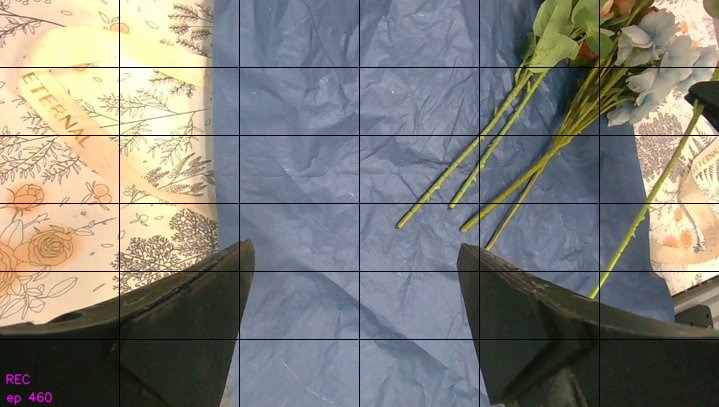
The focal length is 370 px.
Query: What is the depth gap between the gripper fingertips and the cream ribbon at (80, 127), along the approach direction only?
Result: 14.1cm
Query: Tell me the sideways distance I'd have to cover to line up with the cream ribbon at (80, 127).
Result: 21.2cm to the left
